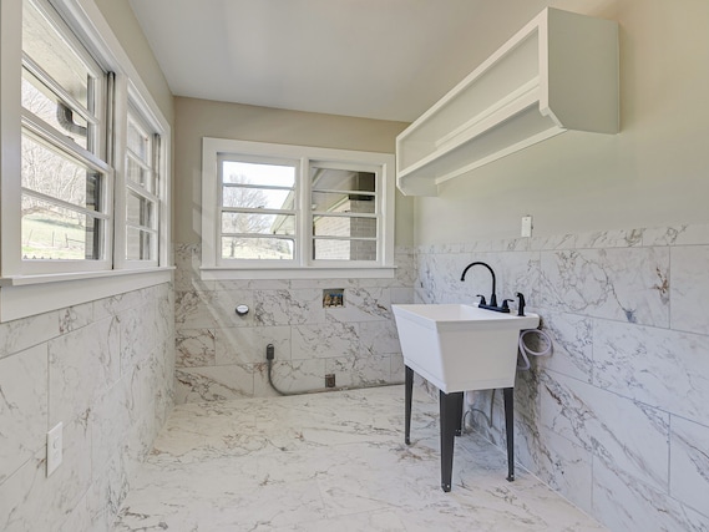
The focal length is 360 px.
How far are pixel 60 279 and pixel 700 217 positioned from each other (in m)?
2.08

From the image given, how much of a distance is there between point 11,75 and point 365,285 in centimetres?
260

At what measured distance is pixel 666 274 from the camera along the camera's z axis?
1333 millimetres

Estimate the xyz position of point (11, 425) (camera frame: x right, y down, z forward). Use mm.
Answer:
(-877, 407, 911)

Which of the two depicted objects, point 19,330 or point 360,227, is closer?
point 19,330

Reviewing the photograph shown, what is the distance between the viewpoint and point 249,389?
2946 mm

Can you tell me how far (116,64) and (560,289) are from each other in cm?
234

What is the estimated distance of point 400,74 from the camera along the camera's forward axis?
248 centimetres

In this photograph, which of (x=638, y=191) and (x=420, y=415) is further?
(x=420, y=415)

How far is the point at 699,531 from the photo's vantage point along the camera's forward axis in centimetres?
123

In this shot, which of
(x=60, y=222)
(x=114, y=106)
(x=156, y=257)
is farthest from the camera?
(x=156, y=257)

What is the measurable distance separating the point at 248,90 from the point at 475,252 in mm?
2031

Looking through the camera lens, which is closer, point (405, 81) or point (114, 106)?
point (114, 106)

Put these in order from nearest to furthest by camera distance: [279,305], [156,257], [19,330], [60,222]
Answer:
[19,330] < [60,222] < [156,257] < [279,305]

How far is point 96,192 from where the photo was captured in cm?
161

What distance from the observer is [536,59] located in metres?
1.73

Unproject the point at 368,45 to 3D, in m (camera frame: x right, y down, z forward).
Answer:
(0.08, -1.31, 2.16)

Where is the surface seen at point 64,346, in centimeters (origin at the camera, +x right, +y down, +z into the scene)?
(-96, 27, 118)

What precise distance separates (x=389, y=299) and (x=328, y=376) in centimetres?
86

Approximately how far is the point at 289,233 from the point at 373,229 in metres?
0.78

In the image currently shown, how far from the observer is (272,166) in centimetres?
309

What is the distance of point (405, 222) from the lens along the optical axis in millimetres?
3381

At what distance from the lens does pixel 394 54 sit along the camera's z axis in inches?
88.4
